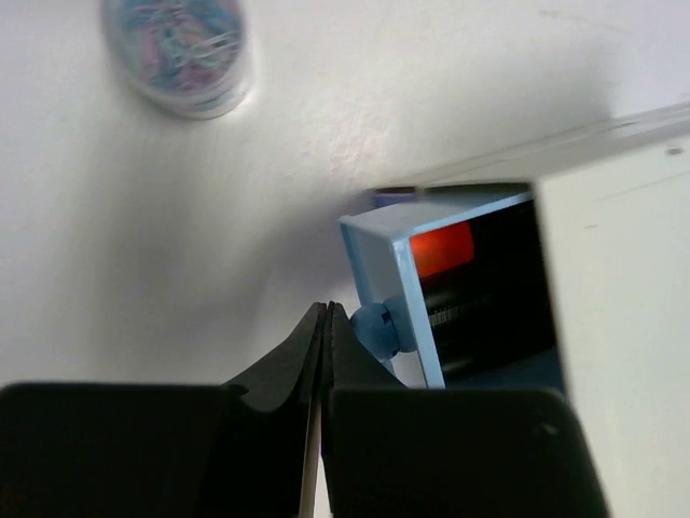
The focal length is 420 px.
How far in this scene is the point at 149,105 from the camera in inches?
8.76

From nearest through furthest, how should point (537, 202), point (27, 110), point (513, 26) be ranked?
point (537, 202)
point (27, 110)
point (513, 26)

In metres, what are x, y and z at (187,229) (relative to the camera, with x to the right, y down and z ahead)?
(-0.089, -0.020, 0.236)

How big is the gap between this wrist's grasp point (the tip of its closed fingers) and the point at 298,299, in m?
0.11

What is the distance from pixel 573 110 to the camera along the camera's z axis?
0.27 meters

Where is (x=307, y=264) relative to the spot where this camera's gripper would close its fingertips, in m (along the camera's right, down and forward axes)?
(-0.016, -0.017, 0.102)

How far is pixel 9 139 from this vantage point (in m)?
0.21

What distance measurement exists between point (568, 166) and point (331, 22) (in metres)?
0.18

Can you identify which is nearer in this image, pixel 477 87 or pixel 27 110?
pixel 27 110

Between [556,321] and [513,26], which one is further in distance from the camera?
[513,26]

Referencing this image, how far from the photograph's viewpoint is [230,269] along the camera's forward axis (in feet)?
0.80

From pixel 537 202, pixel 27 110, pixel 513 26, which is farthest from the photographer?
pixel 513 26

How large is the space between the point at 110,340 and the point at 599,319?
23.9 cm

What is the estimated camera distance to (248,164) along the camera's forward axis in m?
0.24

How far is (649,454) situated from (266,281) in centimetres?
19.1

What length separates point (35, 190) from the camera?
0.22 meters

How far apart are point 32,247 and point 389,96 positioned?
0.699 ft

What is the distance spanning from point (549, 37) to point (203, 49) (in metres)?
0.21

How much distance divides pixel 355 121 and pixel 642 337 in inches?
7.23

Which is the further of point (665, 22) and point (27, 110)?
point (665, 22)

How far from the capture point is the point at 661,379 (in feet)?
0.36

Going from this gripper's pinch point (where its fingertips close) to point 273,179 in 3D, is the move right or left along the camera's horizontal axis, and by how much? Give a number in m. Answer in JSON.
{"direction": "left", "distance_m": 0.035}

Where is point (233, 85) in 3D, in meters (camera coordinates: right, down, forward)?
(-0.053, -0.084, 0.197)

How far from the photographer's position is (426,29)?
24.2 centimetres

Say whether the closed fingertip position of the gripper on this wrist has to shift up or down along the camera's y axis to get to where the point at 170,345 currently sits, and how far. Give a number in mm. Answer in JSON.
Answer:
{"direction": "down", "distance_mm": 30}

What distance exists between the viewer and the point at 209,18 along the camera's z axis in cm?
18.1

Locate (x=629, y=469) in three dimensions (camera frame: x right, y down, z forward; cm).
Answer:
(7.7, 5.6, 11.4)
